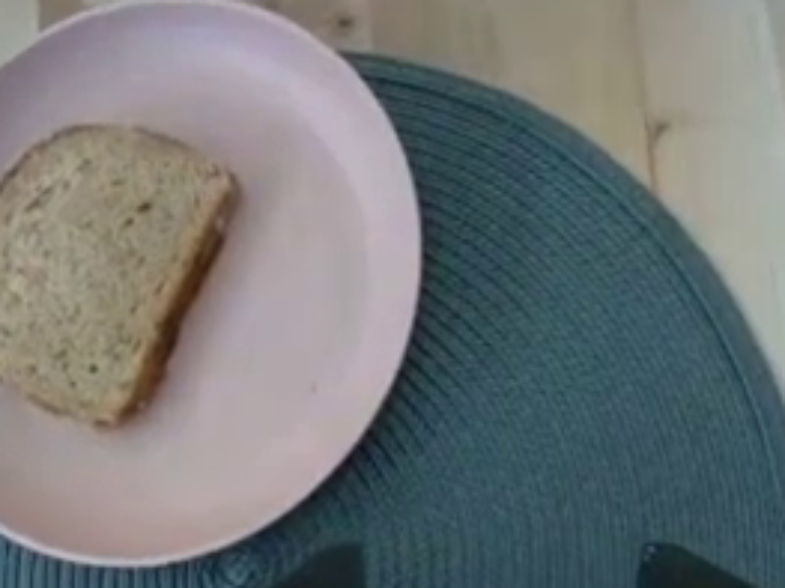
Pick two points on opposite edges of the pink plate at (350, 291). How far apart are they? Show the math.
Real span ≈ 19.5 cm
Edges: (150, 1), (150, 565)
Span in pixels = 565 − 1 = 564 px
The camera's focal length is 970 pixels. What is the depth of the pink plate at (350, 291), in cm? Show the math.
Distance from the camera = focal length × real span ÷ span in pixels = 970 × 19.5 ÷ 564 = 33.5 cm
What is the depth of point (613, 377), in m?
0.312
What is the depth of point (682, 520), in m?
0.302
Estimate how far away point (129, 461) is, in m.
0.334
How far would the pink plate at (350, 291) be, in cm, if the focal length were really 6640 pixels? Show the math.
Distance from the camera = focal length × real span ÷ span in pixels = 6640 × 19.5 ÷ 564 = 229.6 cm
